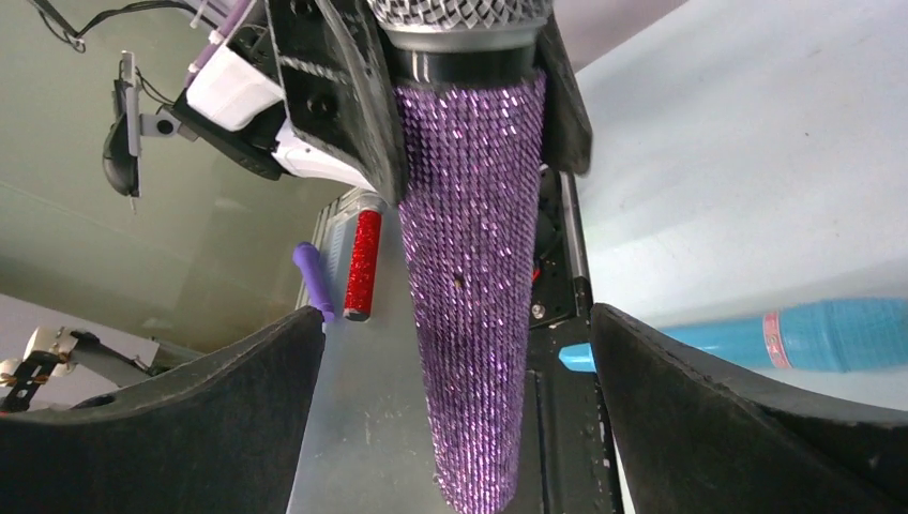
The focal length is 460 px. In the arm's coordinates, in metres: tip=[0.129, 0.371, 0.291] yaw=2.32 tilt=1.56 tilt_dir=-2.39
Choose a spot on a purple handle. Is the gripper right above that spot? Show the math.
Purple handle: at (470, 321)
Spot straight below the gripper: (456, 311)
Gap right in the image ≈ 0.008 m
Gap up in the image ≈ -0.009 m
Image right, in the arm's axes = (cos(yaw), sin(yaw)) = (cos(2.32), sin(2.32)) = (-0.681, 0.732)
Image up, in the arm's axes = (-sin(yaw), cos(yaw)) = (-0.732, -0.681)
Move = gap right * image right + gap up * image up = 0.008 * (-0.681, 0.732) + (-0.009) * (-0.732, -0.681) = (0.001, 0.012) m
New position = tip + move = (0.129, 0.371) + (0.001, 0.012) = (0.130, 0.383) m
Distance to move = sqrt(0.001^2 + 0.012^2) = 0.012 m
Lined up (within 0.02 m)? 0.012 < 0.02, so yes
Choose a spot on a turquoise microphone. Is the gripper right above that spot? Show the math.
Turquoise microphone: at (819, 334)
Spot straight below the gripper: (456, 311)
Gap right in the image ≈ 0.090 m
Gap up in the image ≈ 0.054 m, after correcting for the viewing angle (in raw pixels, the point is below the landing spot)
Image right, in the arm's axes = (cos(yaw), sin(yaw)) = (cos(2.32), sin(2.32)) = (-0.681, 0.732)
Image up, in the arm's axes = (-sin(yaw), cos(yaw)) = (-0.732, -0.681)
Move = gap right * image right + gap up * image up = 0.090 * (-0.681, 0.732) + 0.054 * (-0.732, -0.681) = (-0.101, 0.029) m
New position = tip + move = (0.129, 0.371) + (-0.101, 0.029) = (0.028, 0.400) m
Distance to move = sqrt((-0.101)^2 + 0.029^2) = 0.105 m
Lined up (within 0.02 m)? 0.105 >= 0.02, so no
